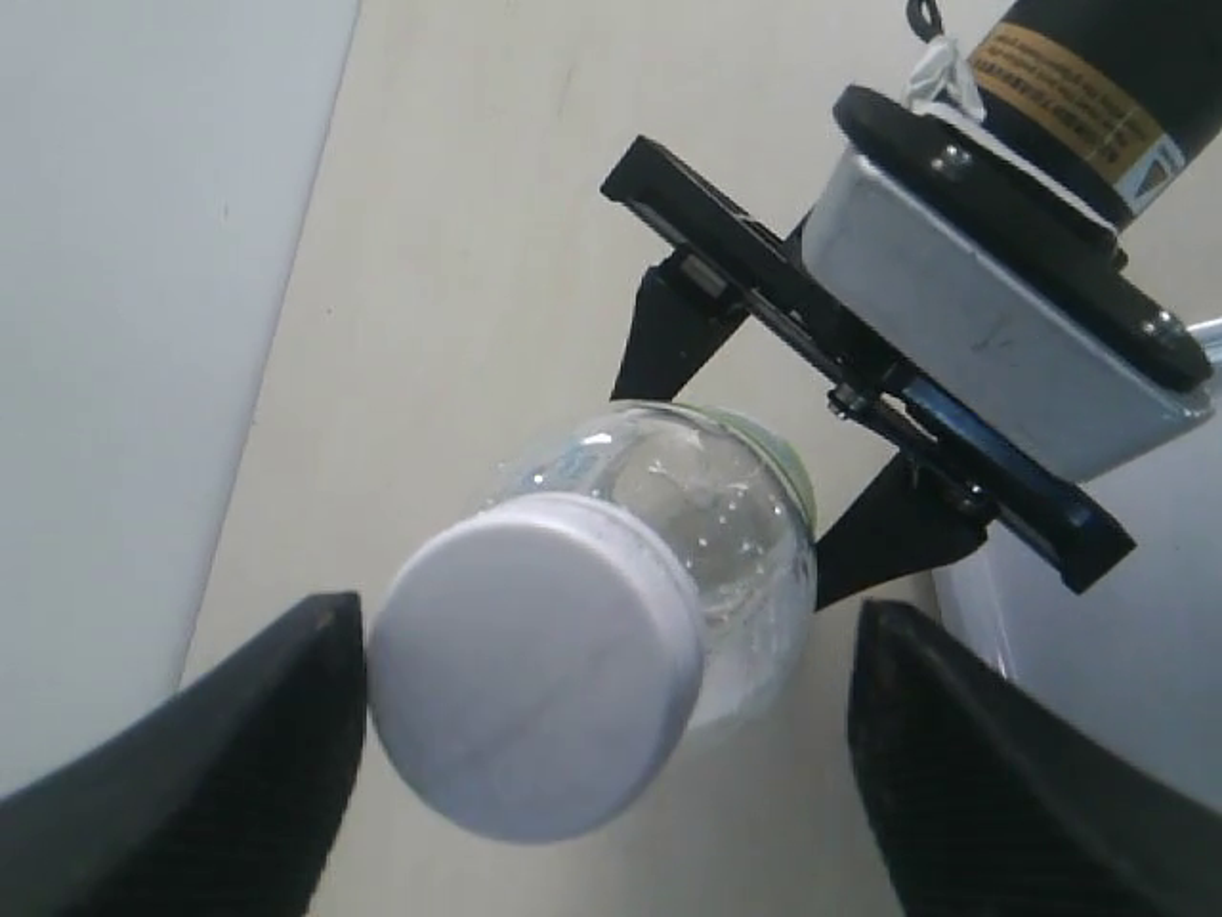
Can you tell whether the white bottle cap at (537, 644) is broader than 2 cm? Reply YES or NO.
YES
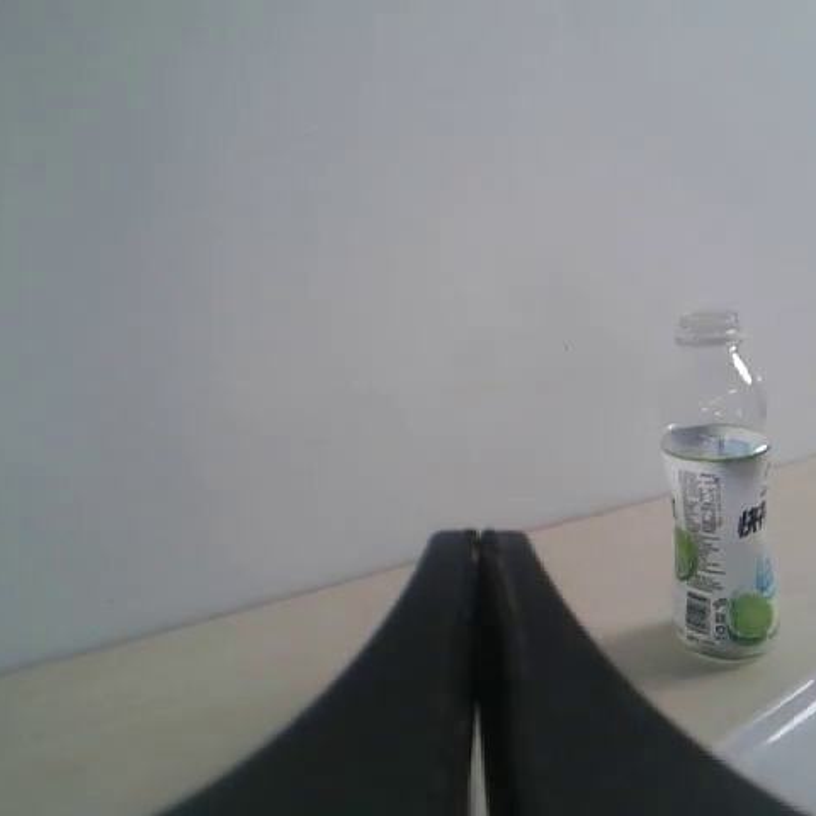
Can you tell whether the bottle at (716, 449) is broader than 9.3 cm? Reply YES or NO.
NO
